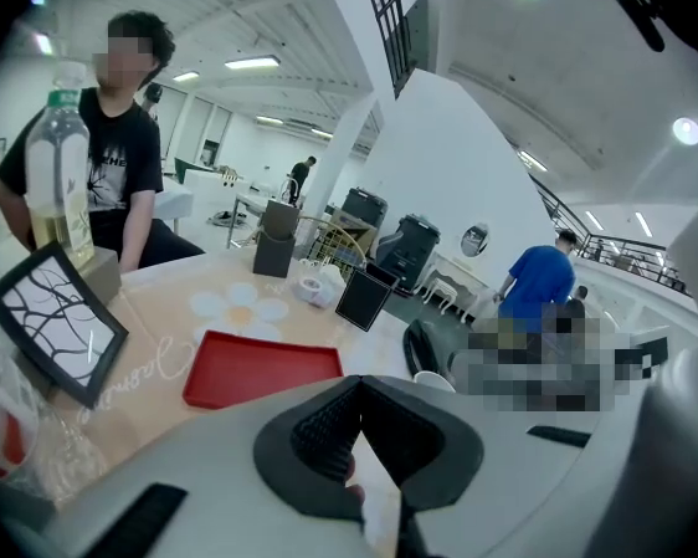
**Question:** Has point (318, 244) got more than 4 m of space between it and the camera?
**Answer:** no

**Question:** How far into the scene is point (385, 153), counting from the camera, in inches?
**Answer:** 107.8 in

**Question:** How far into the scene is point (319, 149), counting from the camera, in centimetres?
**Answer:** 411.1 cm

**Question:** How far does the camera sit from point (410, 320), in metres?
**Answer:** 2.055 m

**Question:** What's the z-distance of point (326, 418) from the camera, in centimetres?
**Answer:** 7.0 cm

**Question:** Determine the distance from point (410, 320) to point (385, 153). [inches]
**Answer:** 104.0 in

